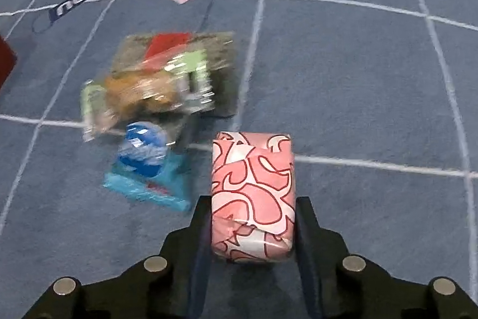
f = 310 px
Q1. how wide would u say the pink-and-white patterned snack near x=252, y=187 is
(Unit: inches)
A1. Something like 1.2 inches.

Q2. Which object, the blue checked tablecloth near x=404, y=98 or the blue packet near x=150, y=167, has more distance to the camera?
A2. I think the blue checked tablecloth.

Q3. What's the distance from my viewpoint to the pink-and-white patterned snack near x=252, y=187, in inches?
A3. Close to 4.3 inches.

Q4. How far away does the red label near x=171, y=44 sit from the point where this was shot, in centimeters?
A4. Somewhere near 13.9 centimeters.

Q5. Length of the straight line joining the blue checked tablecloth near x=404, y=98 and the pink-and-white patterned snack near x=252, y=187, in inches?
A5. They're about 4.1 inches apart.

